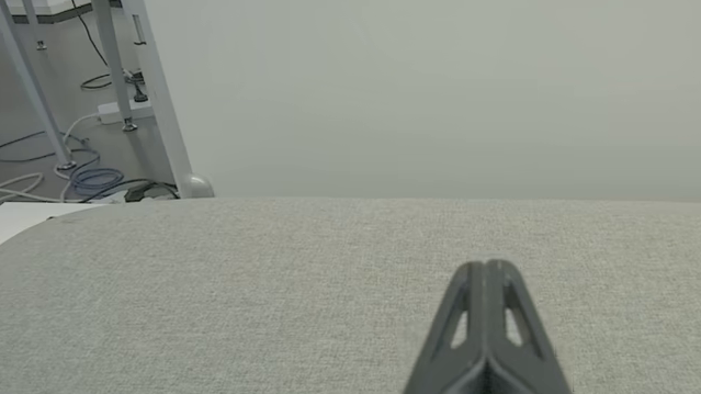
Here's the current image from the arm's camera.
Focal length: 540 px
the surface at <386, 86> depth value ... 68.3 centimeters
range to the surface at <479, 74> ... 64.4 centimeters
depth to the surface at <91, 71> ... 227.4 centimeters
depth gap the surface at <128, 166> vs the surface at <330, 323> ... 118.8 centimeters
the surface at <128, 166> to the surface at <330, 323> straight line ... 131.5 centimeters
camera depth of the surface at <251, 173> ... 80.3 centimeters
the surface at <445, 150> z-depth ... 70.4 centimeters
